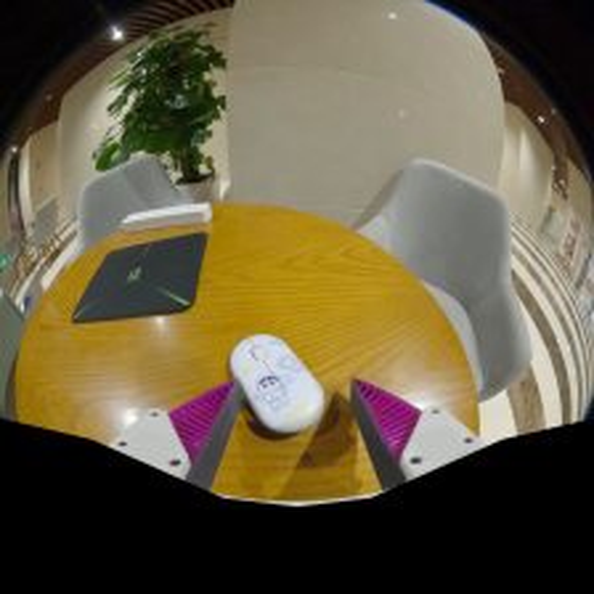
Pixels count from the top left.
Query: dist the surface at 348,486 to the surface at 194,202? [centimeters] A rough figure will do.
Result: Around 189 cm
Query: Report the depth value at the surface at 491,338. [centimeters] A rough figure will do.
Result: Around 54 cm
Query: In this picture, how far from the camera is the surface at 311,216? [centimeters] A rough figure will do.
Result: Around 46 cm
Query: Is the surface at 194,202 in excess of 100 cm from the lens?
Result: Yes
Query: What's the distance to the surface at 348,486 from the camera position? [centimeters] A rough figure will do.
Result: Around 14 cm
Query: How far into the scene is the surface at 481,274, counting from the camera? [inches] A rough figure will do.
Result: Around 27 in
